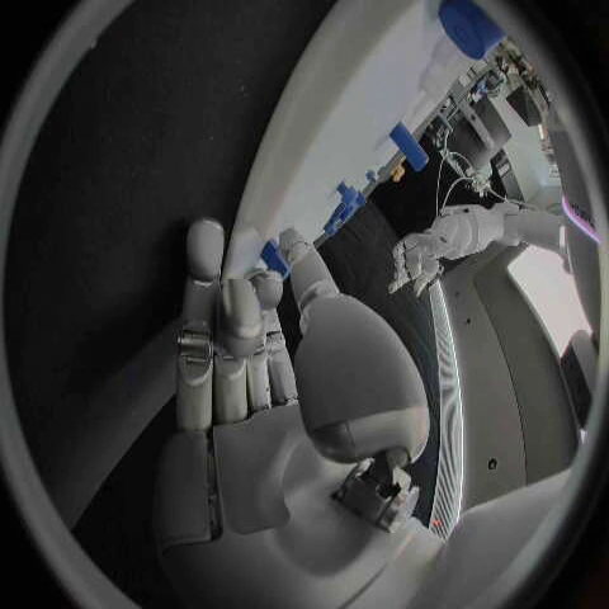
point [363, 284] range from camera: 1.18 meters
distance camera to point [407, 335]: 1.35 meters
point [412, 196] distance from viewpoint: 2.33 meters
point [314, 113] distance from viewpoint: 0.04 meters
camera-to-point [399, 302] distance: 1.48 meters
